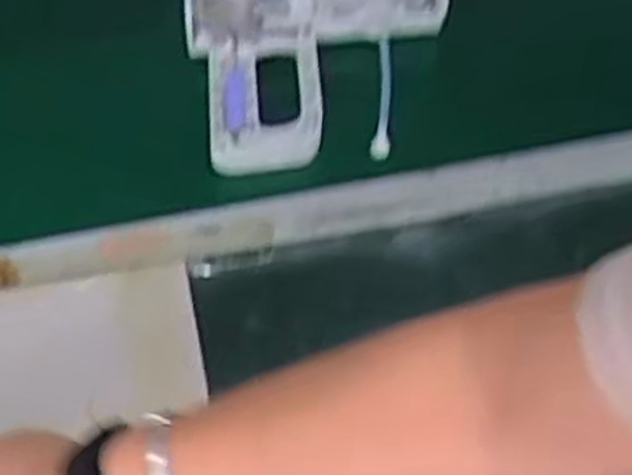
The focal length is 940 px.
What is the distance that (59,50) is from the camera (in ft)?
2.883

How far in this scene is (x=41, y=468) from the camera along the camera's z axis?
1.466 feet

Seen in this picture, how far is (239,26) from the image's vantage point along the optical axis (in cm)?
79.3

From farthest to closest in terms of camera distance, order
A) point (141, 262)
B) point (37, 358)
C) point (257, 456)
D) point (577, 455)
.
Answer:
point (141, 262) > point (37, 358) > point (257, 456) > point (577, 455)

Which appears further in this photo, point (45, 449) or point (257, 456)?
point (45, 449)

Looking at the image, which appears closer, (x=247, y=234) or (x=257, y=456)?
(x=257, y=456)

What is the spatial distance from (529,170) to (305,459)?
1.365 feet

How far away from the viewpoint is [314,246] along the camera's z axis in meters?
0.676

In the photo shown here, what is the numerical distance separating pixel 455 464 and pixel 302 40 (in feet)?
1.649

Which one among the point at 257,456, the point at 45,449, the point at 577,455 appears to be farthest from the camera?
the point at 45,449

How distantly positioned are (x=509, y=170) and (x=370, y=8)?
0.606 ft

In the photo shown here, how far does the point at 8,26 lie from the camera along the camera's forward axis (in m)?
0.858

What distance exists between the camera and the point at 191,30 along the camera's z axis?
775mm

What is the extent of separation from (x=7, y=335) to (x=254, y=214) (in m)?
0.205

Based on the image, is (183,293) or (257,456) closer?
(257,456)

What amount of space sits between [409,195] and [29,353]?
0.299m

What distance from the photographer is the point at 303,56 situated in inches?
31.67

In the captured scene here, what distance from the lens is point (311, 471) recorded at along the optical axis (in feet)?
1.272

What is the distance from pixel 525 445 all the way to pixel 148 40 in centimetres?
60.7

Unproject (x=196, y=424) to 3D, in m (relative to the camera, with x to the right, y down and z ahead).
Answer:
(-0.054, 0.084, 0.412)

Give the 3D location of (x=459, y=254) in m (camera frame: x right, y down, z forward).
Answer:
(0.100, 0.013, 0.676)

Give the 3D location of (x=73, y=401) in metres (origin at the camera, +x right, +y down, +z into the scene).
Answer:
(-0.166, 0.111, 0.620)

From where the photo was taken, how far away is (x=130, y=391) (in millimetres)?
626
